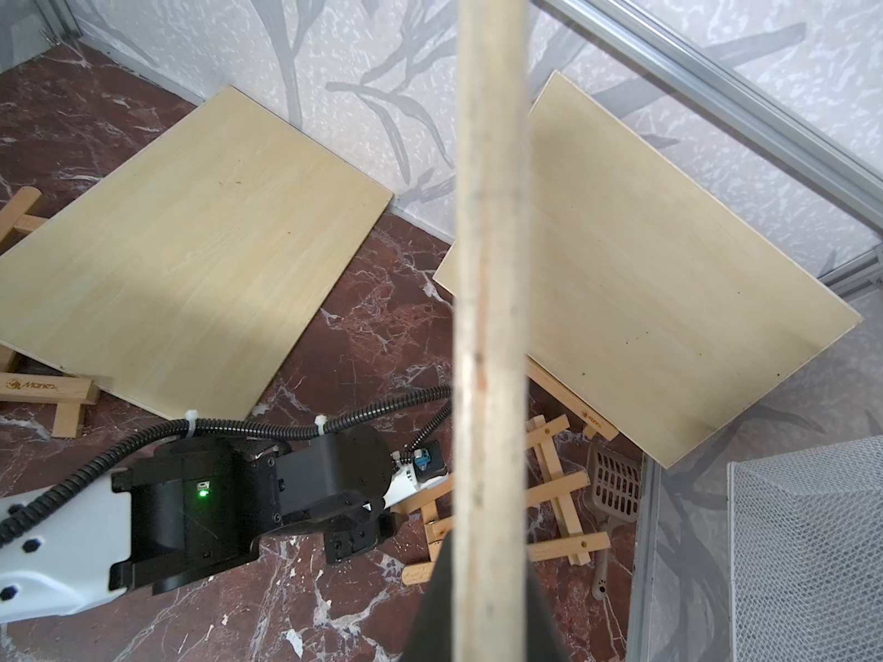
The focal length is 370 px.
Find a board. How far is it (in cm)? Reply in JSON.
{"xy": [162, 293], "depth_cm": 46.2}
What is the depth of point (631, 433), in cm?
56.7
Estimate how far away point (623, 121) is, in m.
0.465
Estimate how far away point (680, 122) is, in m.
0.444
